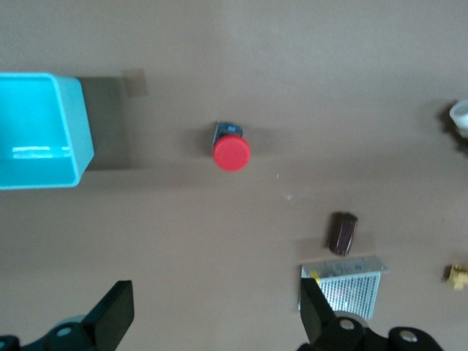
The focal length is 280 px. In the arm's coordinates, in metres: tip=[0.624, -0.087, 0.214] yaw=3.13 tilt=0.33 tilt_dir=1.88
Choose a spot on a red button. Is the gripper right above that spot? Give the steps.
Red button: pixel (232, 152)
Going straight down, the gripper lands at: (208, 160)
Offset right in the image ≈ 0.024 m
Offset up in the image ≈ 0.033 m
Image right, in the arm's axes = (cos(yaw), sin(yaw)) = (cos(3.13), sin(3.13)) = (-1.000, 0.012)
Image up, in the arm's axes = (-sin(yaw), cos(yaw)) = (-0.012, -1.000)
Move = offset right × image right + offset up × image up = 0.024 × (-1.000, 0.012) + 0.033 × (-0.012, -1.000) = (-0.024, -0.033) m
New position = tip + move = (0.624, -0.087) + (-0.024, -0.033) = (0.600, -0.120) m
Length of the move = √((-0.024)² + (-0.033)²) = 0.041 m
Lined up (within 0.02 m)? 0.041 ≥ 0.02, so no
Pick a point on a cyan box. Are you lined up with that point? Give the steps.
Cyan box: pixel (40, 131)
Going straight down, the gripper lands at: (208, 160)
Offset right in the image ≈ -0.193 m
Offset up in the image ≈ 0.048 m
Image right, in the arm's axes = (cos(yaw), sin(yaw)) = (cos(3.13), sin(3.13)) = (-1.000, 0.012)
Image up, in the arm's axes = (-sin(yaw), cos(yaw)) = (-0.012, -1.000)
Move = offset right × image right + offset up × image up = -0.193 × (-1.000, 0.012) + 0.048 × (-0.012, -1.000) = (0.192, -0.050) m
New position = tip + move = (0.624, -0.087) + (0.192, -0.050) = (0.816, -0.137) m
Length of the move = √(0.192² + (-0.050)²) = 0.198 m
Lined up (within 0.02 m)? 0.198 ≥ 0.02, so no
